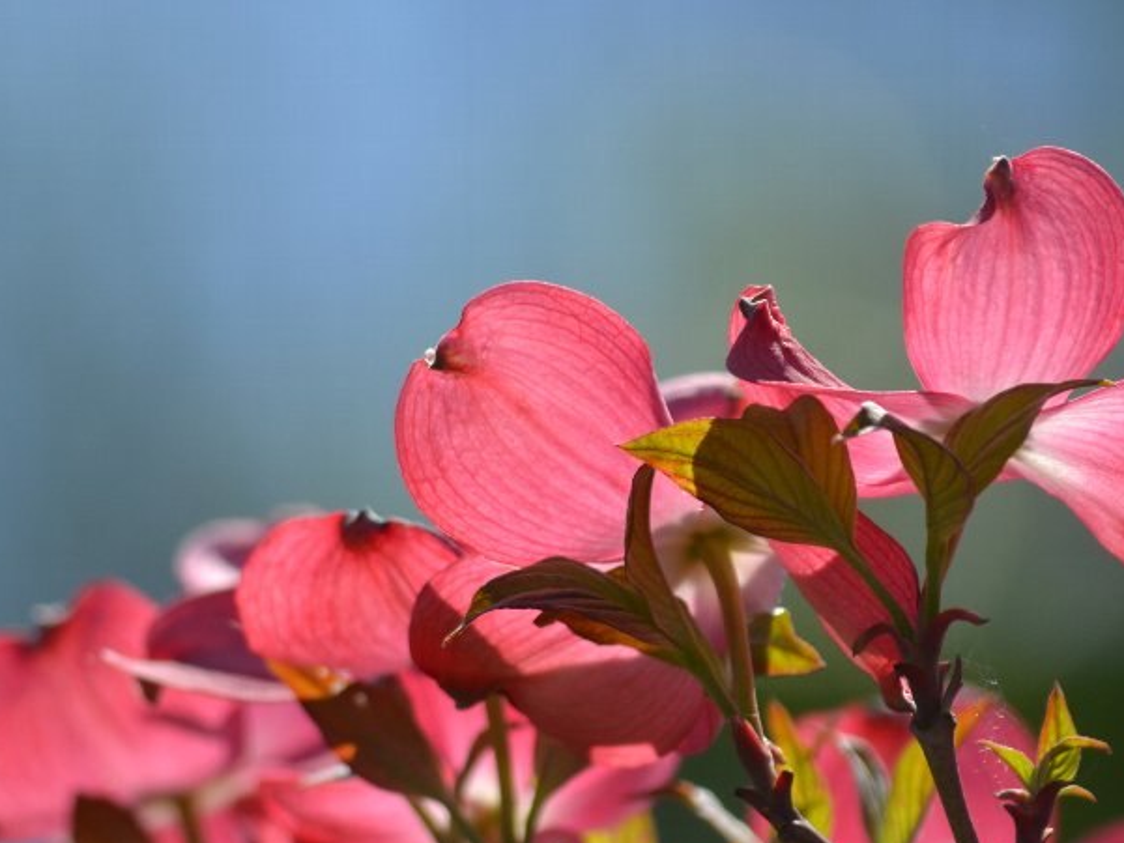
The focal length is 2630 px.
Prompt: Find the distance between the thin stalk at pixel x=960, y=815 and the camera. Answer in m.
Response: 0.340 m

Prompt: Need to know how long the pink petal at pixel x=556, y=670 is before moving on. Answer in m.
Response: 0.049 m

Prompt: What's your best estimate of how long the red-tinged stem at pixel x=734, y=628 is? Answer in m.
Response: 0.030 m

